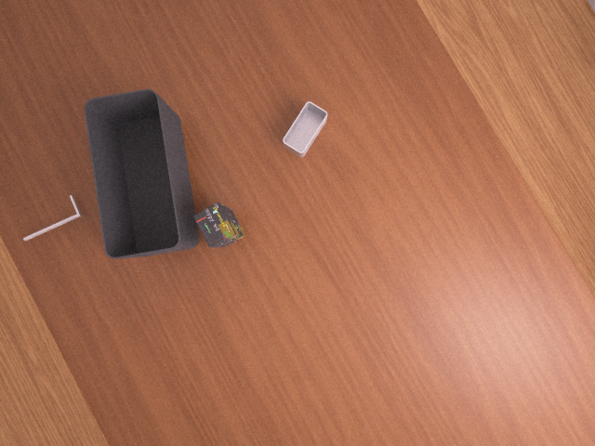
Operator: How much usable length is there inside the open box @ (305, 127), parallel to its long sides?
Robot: 61 millimetres
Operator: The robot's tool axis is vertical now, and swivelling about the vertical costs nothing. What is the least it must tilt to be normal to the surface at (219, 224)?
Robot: 0 deg
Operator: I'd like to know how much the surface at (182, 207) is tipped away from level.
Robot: 90 deg
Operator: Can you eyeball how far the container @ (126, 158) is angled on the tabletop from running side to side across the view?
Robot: 80 deg
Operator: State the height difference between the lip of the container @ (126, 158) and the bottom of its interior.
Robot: 81 millimetres
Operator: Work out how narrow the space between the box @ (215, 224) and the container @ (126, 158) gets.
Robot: 19 millimetres
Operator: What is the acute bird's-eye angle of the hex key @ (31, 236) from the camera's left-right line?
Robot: 25 deg
